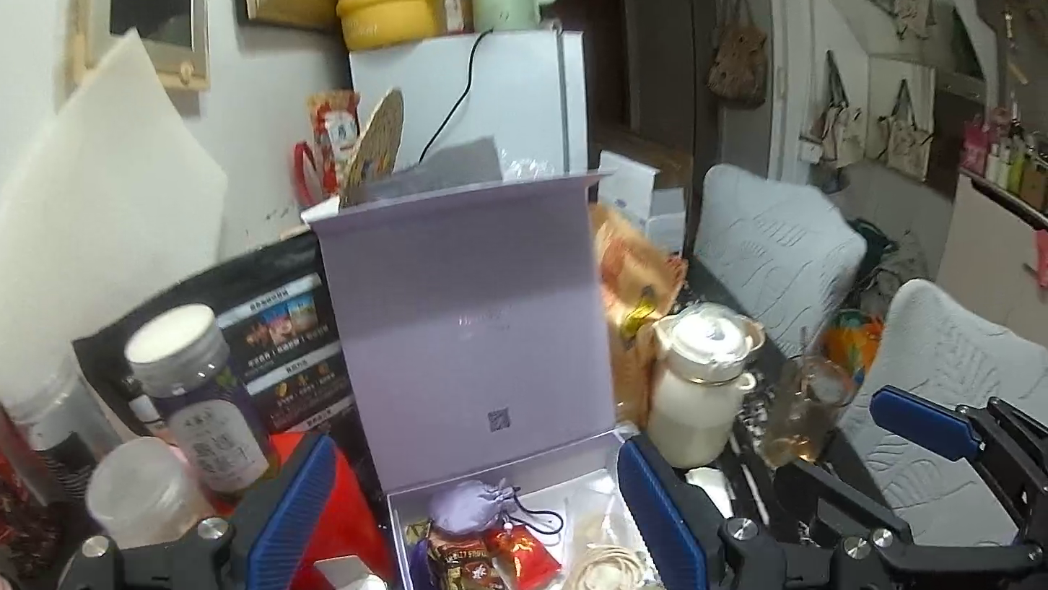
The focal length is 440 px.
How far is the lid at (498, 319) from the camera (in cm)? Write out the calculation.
Real size ≈ 21.8 cm
Endpoints: (345, 356), (600, 296)
Apparent size = √((600 - 345)² + (356 - 296)²) = 262 px
Depth = focal length · real size / apparent size = 440 · 21.8 / 262 = 36.6 cm
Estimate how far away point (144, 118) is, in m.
0.313
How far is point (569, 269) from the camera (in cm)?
36.4
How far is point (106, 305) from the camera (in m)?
0.276
